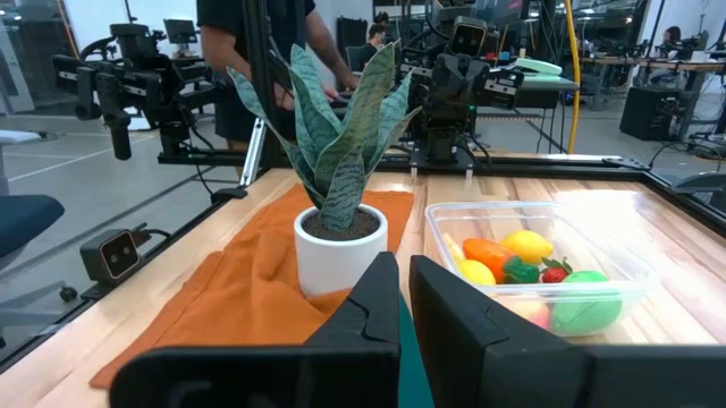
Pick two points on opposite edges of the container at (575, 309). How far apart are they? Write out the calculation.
True size ≈ 19.3 cm
Opposite edges: (456, 203), (628, 308)
Size in pixels = sqrt((628 - 456)^2 + (308 - 203)^2) = 202 px
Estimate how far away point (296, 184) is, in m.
0.689
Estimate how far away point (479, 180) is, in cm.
70.2
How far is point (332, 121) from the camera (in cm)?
31.3
